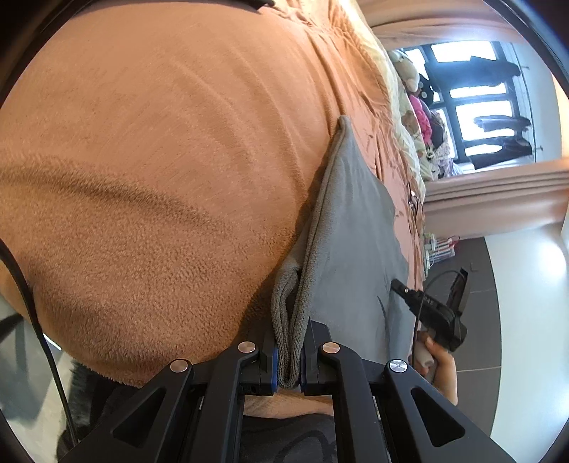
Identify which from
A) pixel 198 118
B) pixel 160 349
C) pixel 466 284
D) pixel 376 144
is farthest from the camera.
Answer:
pixel 376 144

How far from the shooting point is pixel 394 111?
800 mm

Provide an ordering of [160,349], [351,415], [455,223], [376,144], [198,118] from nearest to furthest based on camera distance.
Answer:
1. [351,415]
2. [160,349]
3. [198,118]
4. [376,144]
5. [455,223]

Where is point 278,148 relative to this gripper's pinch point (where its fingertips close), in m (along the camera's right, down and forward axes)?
(-0.005, -0.109, 0.023)

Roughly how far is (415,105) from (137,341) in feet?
6.330

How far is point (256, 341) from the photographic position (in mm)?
87

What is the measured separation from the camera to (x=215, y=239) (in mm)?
104

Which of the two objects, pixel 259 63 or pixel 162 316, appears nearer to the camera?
pixel 162 316

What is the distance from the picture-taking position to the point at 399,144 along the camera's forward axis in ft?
2.926

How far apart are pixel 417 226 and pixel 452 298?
32.10 inches

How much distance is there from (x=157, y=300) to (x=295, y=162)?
0.143 meters

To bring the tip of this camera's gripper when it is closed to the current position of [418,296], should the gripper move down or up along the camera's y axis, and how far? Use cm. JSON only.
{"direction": "down", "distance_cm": 5.4}

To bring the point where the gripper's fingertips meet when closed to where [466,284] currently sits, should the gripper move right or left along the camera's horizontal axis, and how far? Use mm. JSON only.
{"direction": "right", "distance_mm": 330}

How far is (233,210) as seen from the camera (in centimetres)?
11.4

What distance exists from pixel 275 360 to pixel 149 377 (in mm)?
56

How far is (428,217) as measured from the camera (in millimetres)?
1653

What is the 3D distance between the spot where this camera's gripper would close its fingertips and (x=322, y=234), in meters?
0.050

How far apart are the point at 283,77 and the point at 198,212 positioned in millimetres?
184

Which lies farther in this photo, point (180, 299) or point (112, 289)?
point (180, 299)

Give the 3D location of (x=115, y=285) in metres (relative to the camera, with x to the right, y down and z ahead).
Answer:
(-0.063, 0.014, 0.062)

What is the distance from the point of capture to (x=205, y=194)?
0.326ft

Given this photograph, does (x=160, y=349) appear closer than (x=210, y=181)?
Yes

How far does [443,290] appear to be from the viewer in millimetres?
1540

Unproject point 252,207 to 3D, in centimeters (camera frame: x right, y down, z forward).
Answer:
(-1.9, -2.3, 12.7)

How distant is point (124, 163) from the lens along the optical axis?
0.066 meters

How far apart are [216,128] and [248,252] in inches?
2.92

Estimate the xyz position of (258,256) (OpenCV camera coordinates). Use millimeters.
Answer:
(-15, 6, 126)
